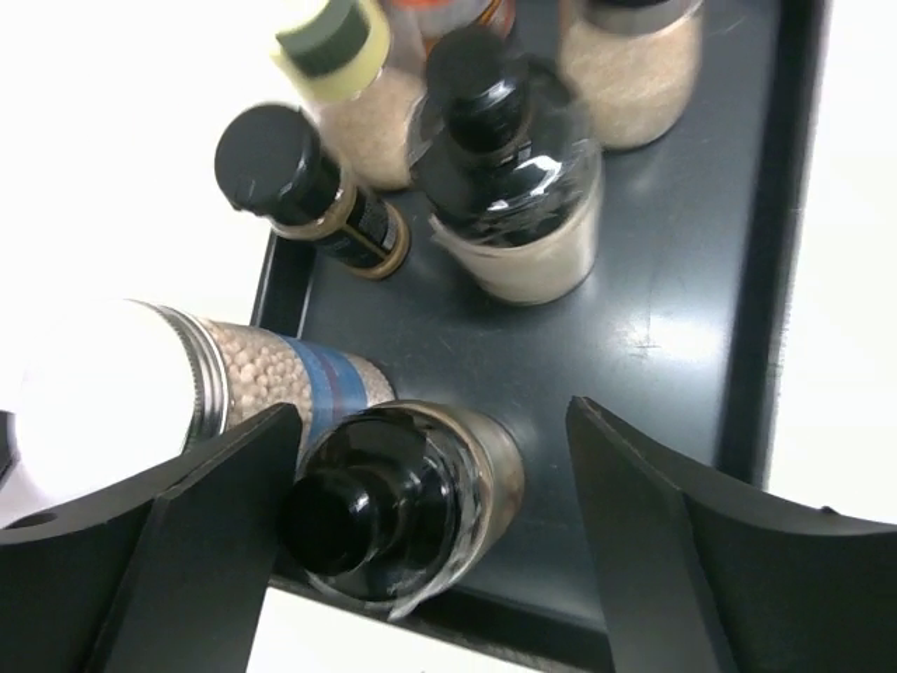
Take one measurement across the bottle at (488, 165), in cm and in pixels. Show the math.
Real span ≈ 6.0 cm
Opposite edges: (412, 165), (600, 165)
Span in the image = 600 − 412 = 188 px
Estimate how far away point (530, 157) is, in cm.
15.7
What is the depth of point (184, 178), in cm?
32.9
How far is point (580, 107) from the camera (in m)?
0.166
